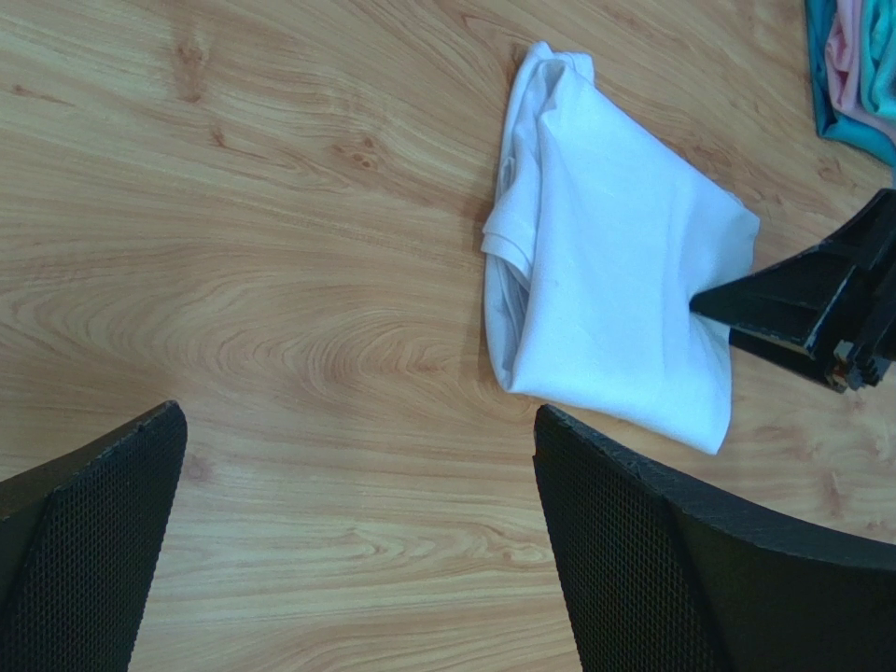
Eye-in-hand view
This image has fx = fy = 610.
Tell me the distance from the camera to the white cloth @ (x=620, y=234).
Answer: The depth of the white cloth is 0.362 metres.
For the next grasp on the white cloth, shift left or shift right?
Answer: The side of the gripper that the white cloth is on is the right.
